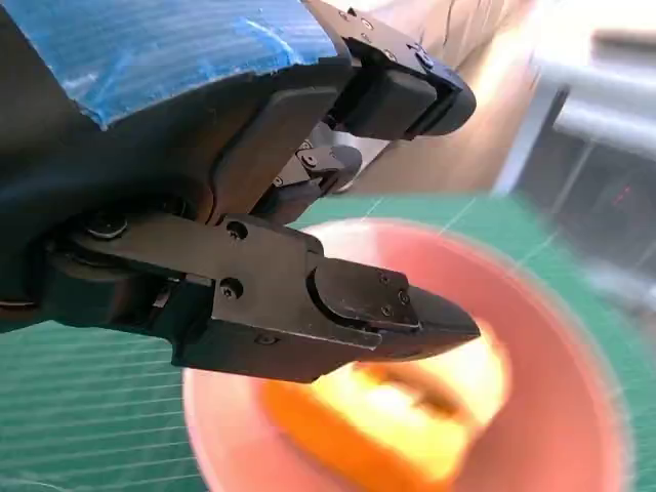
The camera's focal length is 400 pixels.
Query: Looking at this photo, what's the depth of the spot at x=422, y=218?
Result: The spot at x=422, y=218 sits 440 mm from the camera.
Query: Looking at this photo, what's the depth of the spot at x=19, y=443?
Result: The spot at x=19, y=443 sits 236 mm from the camera.
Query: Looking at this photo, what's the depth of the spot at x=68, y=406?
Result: The spot at x=68, y=406 sits 254 mm from the camera.
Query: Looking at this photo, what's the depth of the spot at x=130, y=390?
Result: The spot at x=130, y=390 sits 265 mm from the camera.
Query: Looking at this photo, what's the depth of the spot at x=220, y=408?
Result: The spot at x=220, y=408 sits 211 mm from the camera.
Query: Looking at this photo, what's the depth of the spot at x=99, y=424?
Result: The spot at x=99, y=424 sits 247 mm from the camera.
